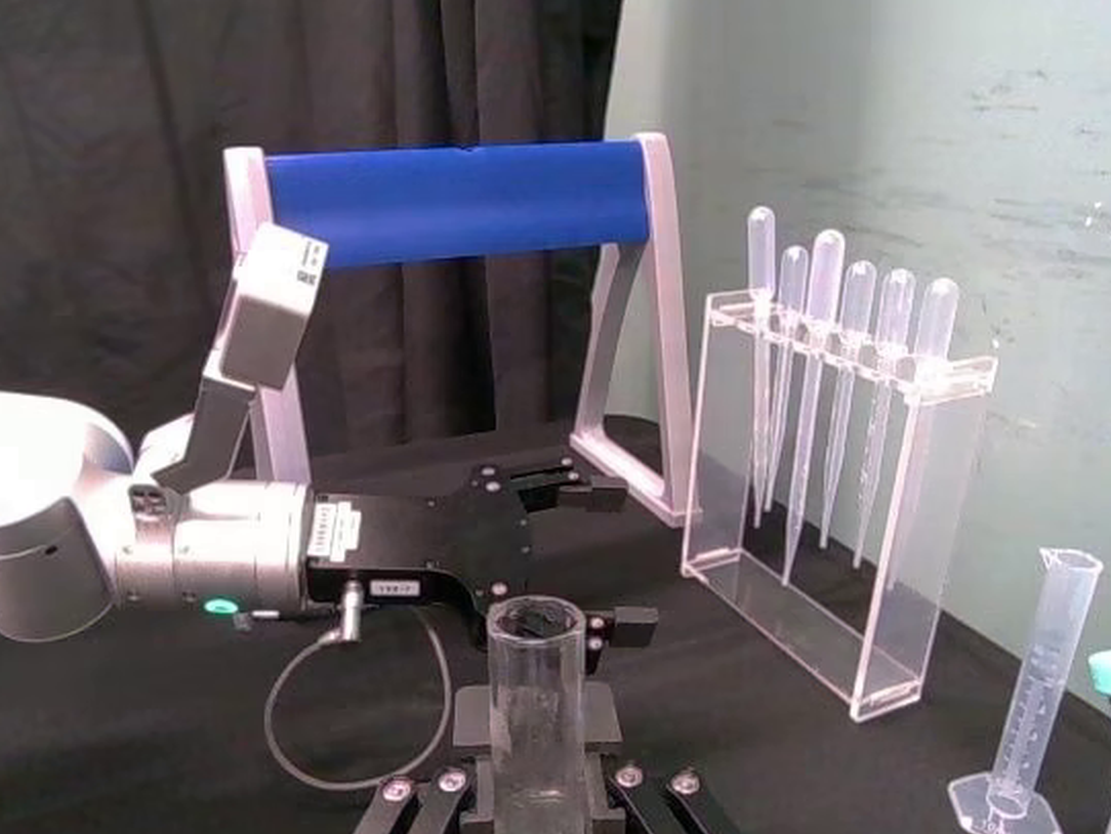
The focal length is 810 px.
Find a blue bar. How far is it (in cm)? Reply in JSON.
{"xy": [417, 203], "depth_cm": 52.0}
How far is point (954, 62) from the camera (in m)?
0.762
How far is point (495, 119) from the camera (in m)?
0.863
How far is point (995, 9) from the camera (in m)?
0.717
